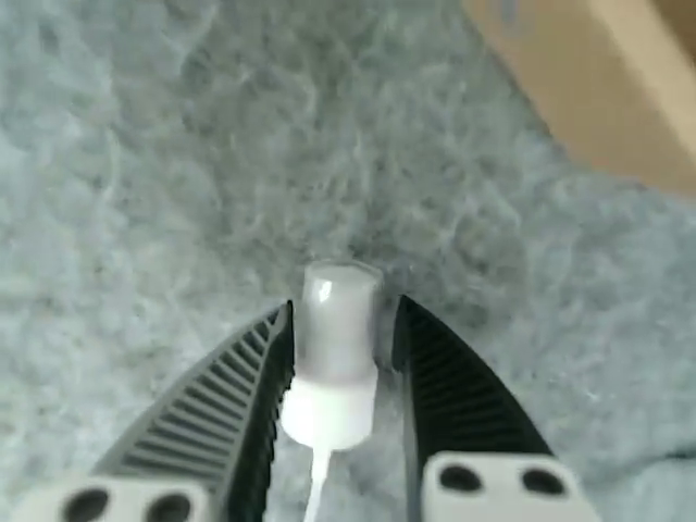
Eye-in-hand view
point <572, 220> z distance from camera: 122 millimeters
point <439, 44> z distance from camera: 114 millimeters
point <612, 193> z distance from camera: 119 millimeters
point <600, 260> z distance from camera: 123 millimeters
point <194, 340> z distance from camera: 137 millimeters
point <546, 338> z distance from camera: 130 millimeters
